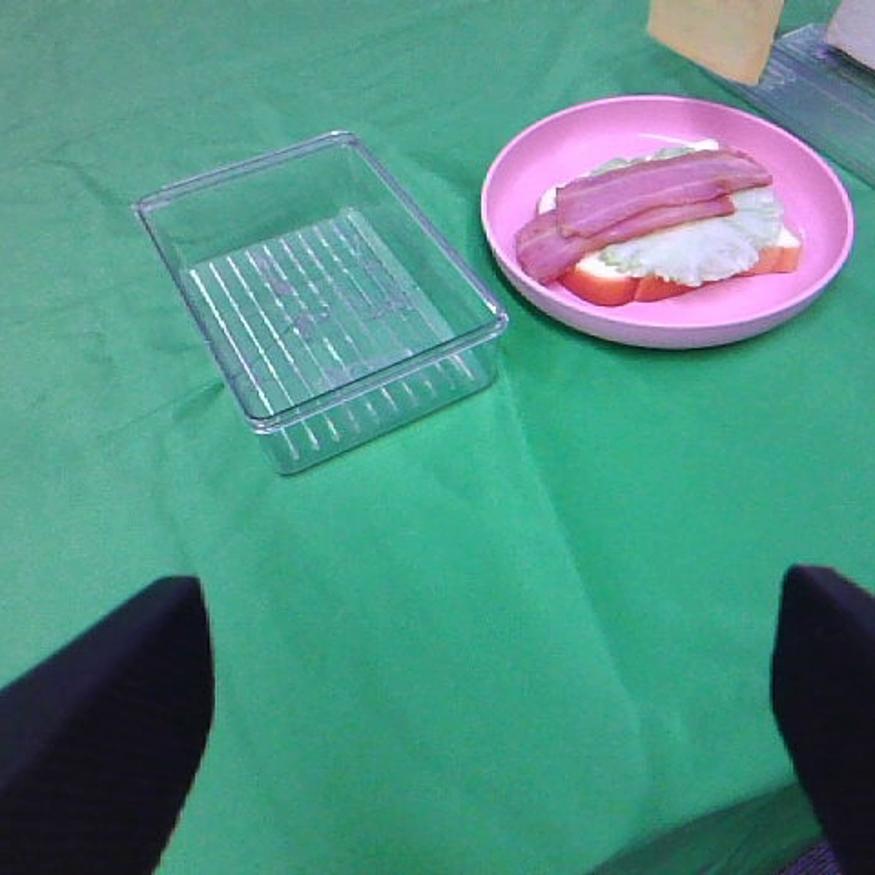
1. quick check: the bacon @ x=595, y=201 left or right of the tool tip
right
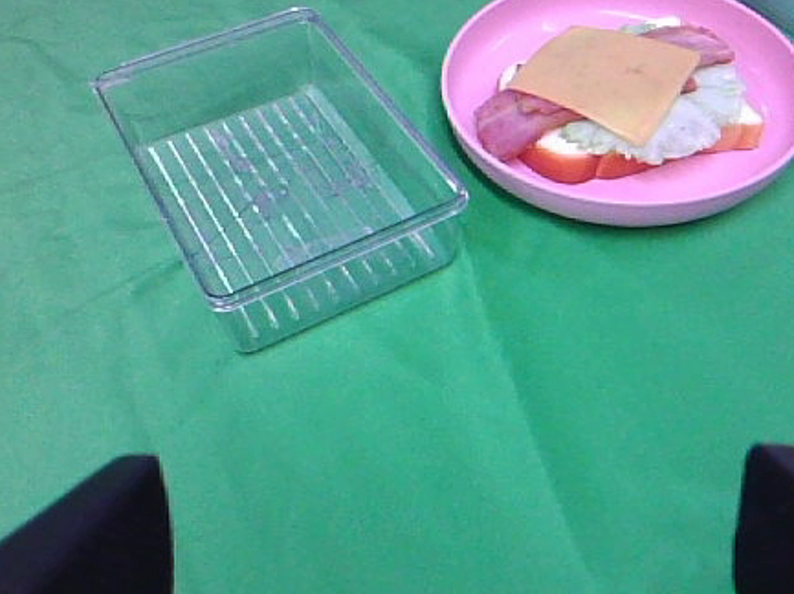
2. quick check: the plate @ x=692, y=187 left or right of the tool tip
right
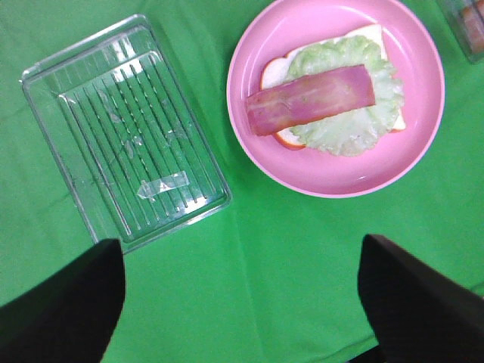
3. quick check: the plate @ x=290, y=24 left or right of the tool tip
right
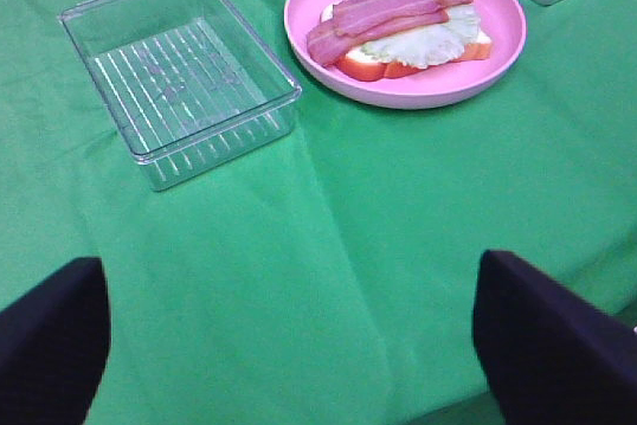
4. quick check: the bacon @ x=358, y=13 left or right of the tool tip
right
